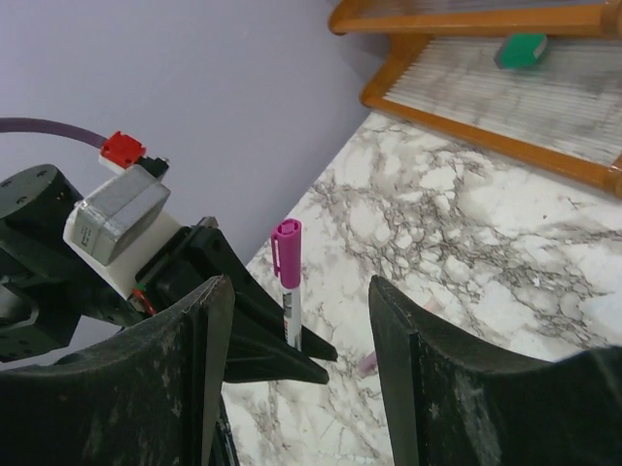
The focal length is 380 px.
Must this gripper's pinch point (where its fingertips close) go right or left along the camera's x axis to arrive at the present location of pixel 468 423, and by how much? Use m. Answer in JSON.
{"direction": "right", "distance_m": 0.029}

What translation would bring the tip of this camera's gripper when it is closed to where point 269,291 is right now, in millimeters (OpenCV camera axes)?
(-69, 75, 497)

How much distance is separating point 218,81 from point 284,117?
0.440 feet

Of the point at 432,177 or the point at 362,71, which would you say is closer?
the point at 432,177

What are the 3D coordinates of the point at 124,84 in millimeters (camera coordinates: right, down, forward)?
(-297, -237, 593)

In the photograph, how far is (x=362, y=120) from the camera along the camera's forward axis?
0.774m

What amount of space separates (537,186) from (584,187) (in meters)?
0.043

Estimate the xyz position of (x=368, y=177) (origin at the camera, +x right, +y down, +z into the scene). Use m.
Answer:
(0.089, -0.095, 0.620)

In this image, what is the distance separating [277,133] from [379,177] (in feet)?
0.758

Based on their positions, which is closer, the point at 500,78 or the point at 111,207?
the point at 111,207

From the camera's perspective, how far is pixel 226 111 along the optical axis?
66.8 centimetres

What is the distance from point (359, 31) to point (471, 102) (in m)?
0.197

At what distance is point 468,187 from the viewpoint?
18.31 inches

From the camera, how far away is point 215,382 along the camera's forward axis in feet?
0.395

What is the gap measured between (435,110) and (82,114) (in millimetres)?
544

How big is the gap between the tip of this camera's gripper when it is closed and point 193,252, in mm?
109

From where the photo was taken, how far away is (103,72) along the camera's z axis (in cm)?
57.6

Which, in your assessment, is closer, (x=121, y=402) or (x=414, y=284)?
(x=121, y=402)

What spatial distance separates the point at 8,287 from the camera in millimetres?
254

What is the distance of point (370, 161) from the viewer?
641 millimetres

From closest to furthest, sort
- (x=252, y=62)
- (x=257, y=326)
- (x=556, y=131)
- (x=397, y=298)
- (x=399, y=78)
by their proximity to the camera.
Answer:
(x=397, y=298) < (x=257, y=326) < (x=556, y=131) < (x=252, y=62) < (x=399, y=78)

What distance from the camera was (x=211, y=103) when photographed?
65.3 cm

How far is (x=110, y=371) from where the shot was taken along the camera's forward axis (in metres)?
0.062

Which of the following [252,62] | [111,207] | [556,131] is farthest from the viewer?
[252,62]

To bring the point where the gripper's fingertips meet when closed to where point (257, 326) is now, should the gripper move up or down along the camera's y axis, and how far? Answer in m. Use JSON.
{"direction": "down", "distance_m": 0.038}

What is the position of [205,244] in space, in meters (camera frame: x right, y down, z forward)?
(-0.066, 0.005, 0.233)

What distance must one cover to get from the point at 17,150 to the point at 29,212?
18.24 inches
